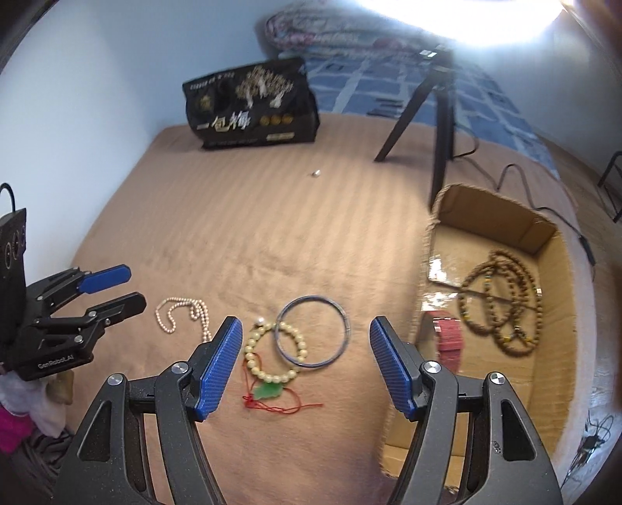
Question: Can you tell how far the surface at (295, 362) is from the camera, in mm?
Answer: roughly 198 millimetres

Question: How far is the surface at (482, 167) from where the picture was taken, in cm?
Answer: roughly 28.4 centimetres

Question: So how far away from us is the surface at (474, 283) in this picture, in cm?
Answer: roughly 19.7 centimetres

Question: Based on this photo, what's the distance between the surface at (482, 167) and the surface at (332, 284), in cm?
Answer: roughly 31.1 centimetres

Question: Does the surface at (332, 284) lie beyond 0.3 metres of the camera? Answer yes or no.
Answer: no

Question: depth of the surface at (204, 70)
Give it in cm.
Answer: roughly 54.4 centimetres

